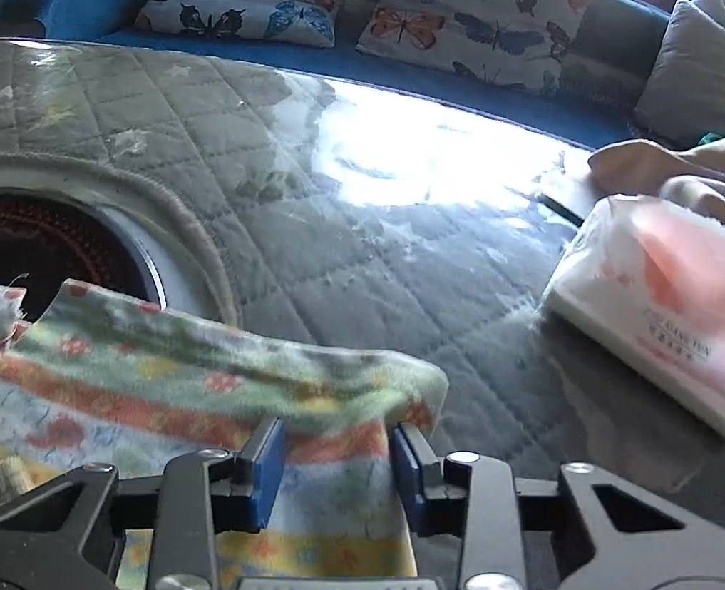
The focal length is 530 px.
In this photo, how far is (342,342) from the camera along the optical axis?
0.21m

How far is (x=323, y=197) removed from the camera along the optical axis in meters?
0.28

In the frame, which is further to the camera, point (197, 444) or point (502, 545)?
point (197, 444)

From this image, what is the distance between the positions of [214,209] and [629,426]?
222 mm

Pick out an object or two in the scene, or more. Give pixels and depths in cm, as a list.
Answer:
- tissue pack (686, 303): 20.1 cm
- patterned garment (102, 382): 17.5 cm

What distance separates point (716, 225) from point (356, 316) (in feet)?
0.55

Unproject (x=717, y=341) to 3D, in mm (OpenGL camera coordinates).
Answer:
(152, -19, -189)

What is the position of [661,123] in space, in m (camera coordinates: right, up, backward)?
(0.938, 0.534, -1.404)

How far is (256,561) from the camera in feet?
0.44

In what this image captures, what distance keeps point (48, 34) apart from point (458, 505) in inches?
55.87

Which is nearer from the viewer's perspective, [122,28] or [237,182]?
[237,182]

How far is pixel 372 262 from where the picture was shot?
24.8 cm

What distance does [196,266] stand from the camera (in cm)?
22.9

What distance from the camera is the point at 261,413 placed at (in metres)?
0.17

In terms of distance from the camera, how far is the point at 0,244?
0.720 ft

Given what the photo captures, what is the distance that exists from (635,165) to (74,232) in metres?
0.36

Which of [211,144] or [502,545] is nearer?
[502,545]

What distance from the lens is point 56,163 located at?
0.27 meters
